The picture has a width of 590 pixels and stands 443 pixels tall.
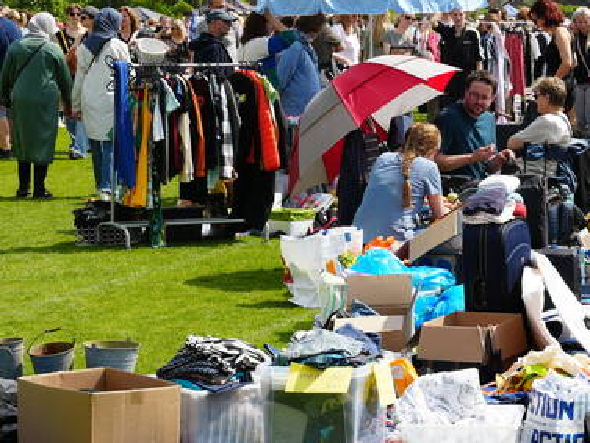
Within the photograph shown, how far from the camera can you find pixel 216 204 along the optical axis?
462 inches

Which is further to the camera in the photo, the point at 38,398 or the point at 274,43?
the point at 274,43

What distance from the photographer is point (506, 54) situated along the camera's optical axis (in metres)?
21.3

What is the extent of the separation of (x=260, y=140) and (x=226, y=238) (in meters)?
0.93

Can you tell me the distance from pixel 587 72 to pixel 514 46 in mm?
5897

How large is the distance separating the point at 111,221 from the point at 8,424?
551 centimetres

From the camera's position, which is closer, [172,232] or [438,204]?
[438,204]

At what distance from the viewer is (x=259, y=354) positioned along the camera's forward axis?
19.7 ft

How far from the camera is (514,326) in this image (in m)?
6.41

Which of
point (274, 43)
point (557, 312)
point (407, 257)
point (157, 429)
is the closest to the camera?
point (157, 429)

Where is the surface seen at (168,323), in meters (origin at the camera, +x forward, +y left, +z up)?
(8.19, 0.68, -0.55)

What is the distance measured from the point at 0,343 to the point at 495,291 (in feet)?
7.09

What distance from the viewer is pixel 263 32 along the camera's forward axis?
45.7 ft

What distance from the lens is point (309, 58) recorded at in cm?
1225

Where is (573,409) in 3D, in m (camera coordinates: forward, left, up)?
(5.10, -0.97, -0.66)

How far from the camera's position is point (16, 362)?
6.52 meters

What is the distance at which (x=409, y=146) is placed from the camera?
888 centimetres

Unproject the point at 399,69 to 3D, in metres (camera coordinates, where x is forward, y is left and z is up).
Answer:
(10.16, -0.72, 1.05)

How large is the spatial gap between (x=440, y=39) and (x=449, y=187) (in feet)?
35.9

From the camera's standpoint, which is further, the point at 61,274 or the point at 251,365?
the point at 61,274

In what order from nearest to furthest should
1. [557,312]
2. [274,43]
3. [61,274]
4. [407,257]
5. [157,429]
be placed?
[157,429]
[557,312]
[407,257]
[61,274]
[274,43]

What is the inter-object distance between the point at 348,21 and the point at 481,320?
1126cm

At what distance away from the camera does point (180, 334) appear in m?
7.85
